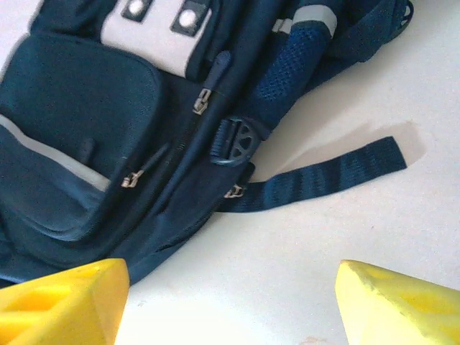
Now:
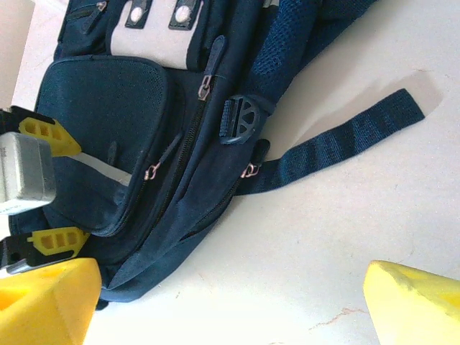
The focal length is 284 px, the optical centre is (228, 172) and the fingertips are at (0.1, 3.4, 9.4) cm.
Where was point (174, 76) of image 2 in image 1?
[169, 82]
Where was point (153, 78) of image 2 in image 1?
[145, 79]
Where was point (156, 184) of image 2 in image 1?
[134, 193]
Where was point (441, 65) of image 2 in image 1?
[428, 120]
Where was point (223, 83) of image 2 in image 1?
[221, 100]
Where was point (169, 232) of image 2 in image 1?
[143, 244]
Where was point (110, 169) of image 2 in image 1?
[81, 168]
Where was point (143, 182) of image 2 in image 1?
[120, 189]
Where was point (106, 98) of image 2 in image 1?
[87, 90]
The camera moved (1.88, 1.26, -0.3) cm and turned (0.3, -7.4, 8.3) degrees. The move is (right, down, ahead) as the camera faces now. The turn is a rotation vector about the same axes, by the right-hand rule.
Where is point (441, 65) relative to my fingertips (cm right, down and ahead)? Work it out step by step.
In image 1: (428, 120)
Lens distortion: small
Without the rotation = (428, 120) rotated by (-0.3, 7.4, -8.3) degrees = (477, 82)
Parallax in x = 477 - 441 = 36 px
Pixels from centre = 477 - 228 = 249 px
Depth = (focal length * move right - pixels from centre * move ahead) / parallax = (284 * 1.88 - 249 * (-0.3)) / 36 = (533.92 - (-74.7)) / 36 = 608.62 / 36 = 16.9 cm
Right of the camera: about 12.9 cm
Down from the camera: about -6.5 cm
Offset = (right, down, depth) - fingertips = (12.9, -6.5, 16.9) - (0.1, 3.4, 9.4) = (12.8, -9.9, 7.5) cm
Between the fingers? no
